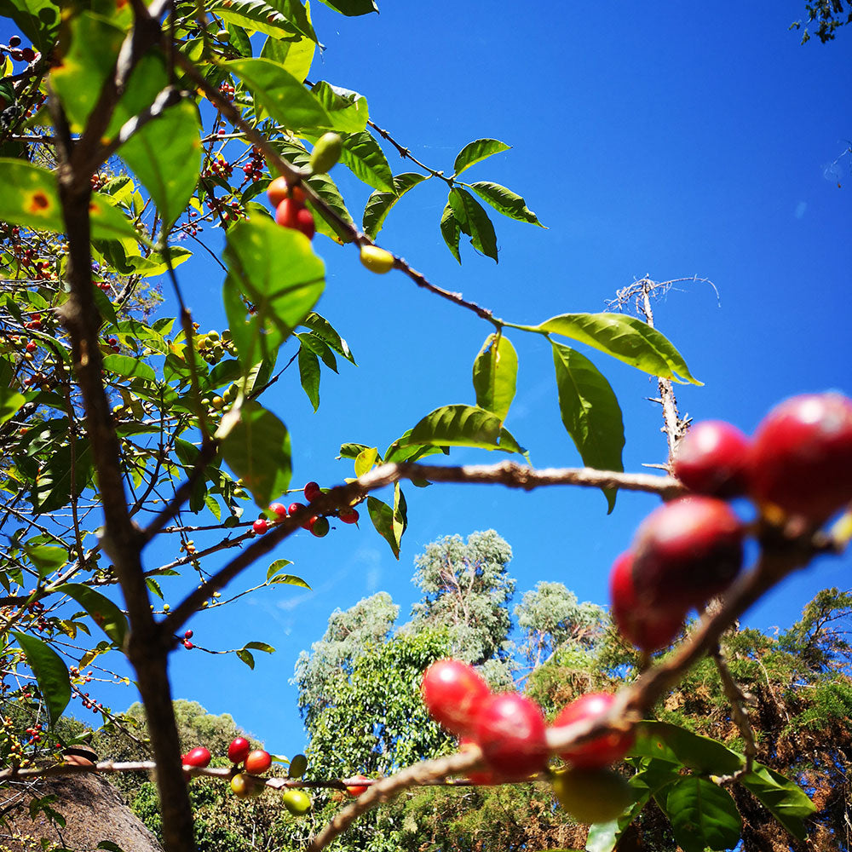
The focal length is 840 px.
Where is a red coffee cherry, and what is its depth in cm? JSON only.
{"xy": [686, 554], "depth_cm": 10.1}
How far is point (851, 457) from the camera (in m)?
0.097
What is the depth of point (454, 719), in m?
0.139
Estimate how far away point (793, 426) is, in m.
0.099
